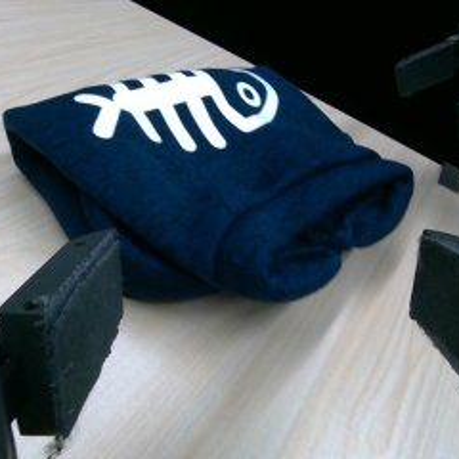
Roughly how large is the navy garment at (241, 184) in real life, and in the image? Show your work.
True size ~ 21.6 cm
Edge pixels: (41, 193), (412, 178)
Size in the image = sqrt((412 - 41)**2 + (193 - 178)**2) = 371 px
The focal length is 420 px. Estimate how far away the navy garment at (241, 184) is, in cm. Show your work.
Depth = focal length * true size / size in the image = 420 * 21.6 / 371 = 24.5 cm
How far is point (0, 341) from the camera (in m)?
0.065
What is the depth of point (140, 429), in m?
0.156
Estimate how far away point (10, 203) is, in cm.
21.8
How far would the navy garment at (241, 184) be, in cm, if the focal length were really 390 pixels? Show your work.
Depth = focal length * true size / size in the image = 390 * 21.6 / 371 = 22.7 cm
